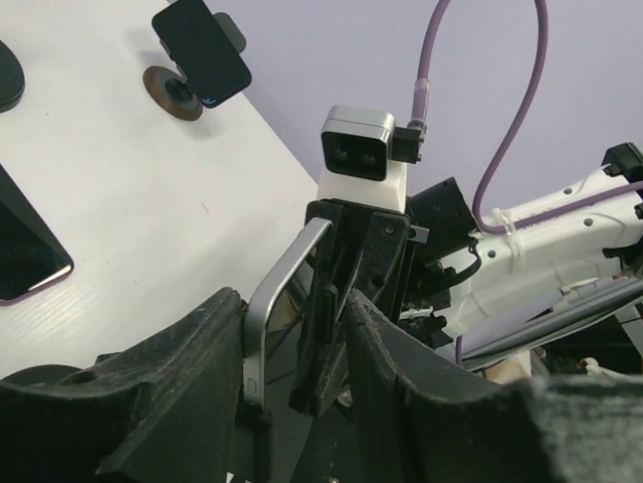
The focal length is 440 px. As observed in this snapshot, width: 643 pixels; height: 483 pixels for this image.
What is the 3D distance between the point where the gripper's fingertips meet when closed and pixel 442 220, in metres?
0.211

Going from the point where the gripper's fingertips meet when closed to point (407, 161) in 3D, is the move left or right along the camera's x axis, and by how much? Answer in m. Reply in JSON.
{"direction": "right", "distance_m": 0.062}

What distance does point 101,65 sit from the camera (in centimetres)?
53.5

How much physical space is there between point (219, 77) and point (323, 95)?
27.0 centimetres

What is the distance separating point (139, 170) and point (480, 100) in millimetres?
536

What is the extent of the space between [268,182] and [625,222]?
18.61 inches

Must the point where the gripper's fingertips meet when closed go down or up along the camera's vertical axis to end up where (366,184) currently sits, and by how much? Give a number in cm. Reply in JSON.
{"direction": "up", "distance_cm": 5.5}

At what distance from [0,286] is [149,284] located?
0.426 ft

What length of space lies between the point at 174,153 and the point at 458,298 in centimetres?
38.6

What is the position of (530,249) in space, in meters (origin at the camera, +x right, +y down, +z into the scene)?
(0.185, 0.007, 0.391)

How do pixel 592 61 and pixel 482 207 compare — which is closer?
pixel 592 61

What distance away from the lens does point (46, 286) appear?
1.129 ft

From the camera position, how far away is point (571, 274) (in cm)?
43.2

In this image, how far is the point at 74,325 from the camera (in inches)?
13.65

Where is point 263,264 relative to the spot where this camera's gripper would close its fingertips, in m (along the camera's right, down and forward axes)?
(-0.067, 0.012, 0.427)

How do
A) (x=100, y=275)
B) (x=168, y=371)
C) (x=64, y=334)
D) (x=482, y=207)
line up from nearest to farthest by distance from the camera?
(x=168, y=371)
(x=64, y=334)
(x=100, y=275)
(x=482, y=207)

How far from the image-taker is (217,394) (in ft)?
0.336

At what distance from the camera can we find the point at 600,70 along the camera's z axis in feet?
2.153

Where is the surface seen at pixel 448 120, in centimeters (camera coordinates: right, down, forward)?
(21.2, -20.3, 73.9)

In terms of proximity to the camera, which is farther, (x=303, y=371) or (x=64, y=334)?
(x=64, y=334)

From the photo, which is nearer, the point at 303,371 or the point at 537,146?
the point at 303,371

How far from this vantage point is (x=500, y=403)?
3.4cm

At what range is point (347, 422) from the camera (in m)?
0.530

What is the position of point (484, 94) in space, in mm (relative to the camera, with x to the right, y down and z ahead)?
(261, -236, 708)

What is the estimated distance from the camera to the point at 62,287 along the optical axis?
14.00 inches

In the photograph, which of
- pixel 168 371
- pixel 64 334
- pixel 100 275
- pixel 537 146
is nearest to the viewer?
pixel 168 371

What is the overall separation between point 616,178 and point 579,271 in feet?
0.310
